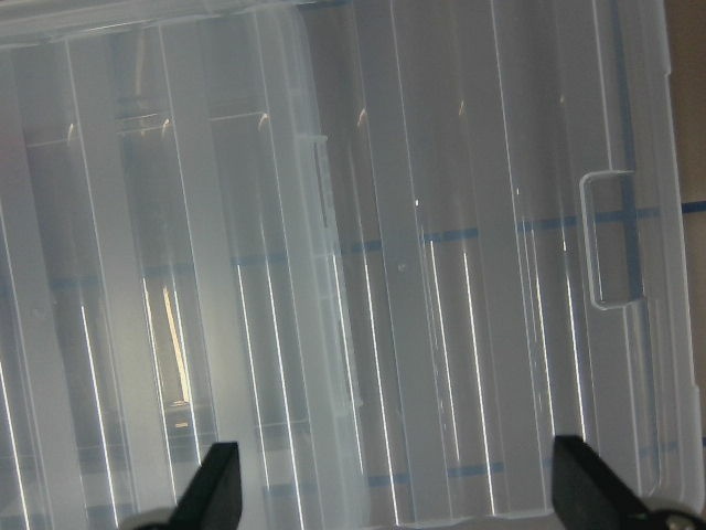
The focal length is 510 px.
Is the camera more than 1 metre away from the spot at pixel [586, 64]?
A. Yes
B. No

B. No

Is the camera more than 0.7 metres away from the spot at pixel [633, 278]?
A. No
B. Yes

A. No

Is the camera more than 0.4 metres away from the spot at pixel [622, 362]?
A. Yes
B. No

A. Yes

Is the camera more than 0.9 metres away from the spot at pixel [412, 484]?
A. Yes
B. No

B. No

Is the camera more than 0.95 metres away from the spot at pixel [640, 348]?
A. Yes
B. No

B. No

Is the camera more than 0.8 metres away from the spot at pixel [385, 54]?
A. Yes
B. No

B. No

